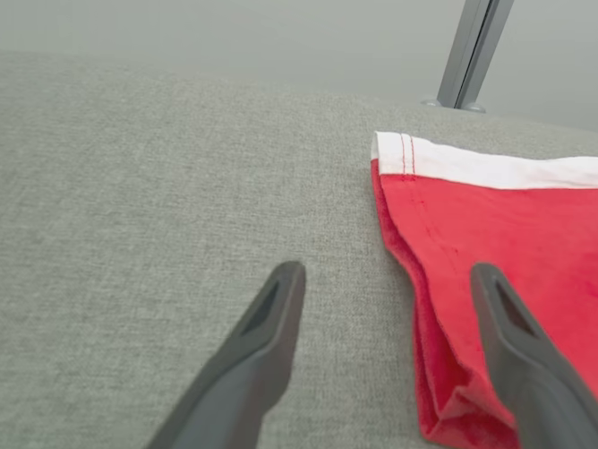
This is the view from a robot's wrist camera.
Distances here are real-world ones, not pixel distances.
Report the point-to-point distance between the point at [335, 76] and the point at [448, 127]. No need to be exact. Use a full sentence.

The real-world distance between the point at [335, 76] and the point at [448, 127] is approximately 357 mm.

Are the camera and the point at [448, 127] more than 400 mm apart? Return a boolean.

false

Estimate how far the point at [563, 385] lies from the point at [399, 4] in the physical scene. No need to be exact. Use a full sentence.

The Euclidean distance from the point at [399, 4] to the point at [563, 385] measures 567 mm.

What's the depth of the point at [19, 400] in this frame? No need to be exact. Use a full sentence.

By my estimate, the point at [19, 400] is 137 mm from the camera.

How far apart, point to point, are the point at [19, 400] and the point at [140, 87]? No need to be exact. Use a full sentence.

The distance from the point at [19, 400] to the point at [140, 87] is 200 mm.

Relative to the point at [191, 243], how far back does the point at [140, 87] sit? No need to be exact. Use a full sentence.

Measured from the camera, the point at [140, 87] sits behind the point at [191, 243] by 105 mm.

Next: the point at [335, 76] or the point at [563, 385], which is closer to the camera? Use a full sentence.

Comparing the point at [335, 76] with the point at [563, 385], the nearer to the camera is the point at [563, 385].

